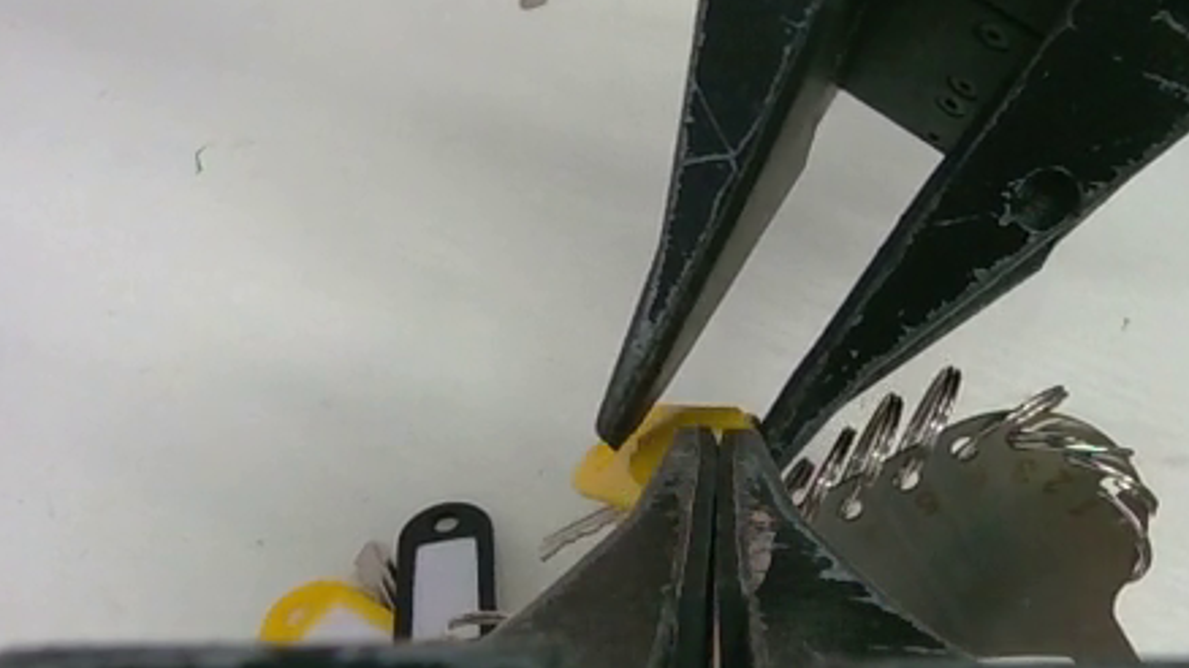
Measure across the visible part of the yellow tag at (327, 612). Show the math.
Actual size ≈ 2.7 cm
Opposite edges: (266, 614), (388, 611)
Size in the image = √((388 - 266)² + (614 - 611)²) = 122 px
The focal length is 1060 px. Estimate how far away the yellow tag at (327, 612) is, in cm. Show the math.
Depth = focal length · actual size / size in the image = 1060 · 2.7 / 122 = 23.5 cm
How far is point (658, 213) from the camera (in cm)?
30.3
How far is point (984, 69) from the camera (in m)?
0.160
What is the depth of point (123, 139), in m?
0.301
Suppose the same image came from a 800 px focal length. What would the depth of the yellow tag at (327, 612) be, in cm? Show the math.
Depth = focal length · actual size / size in the image = 800 · 2.7 / 122 = 17.7 cm
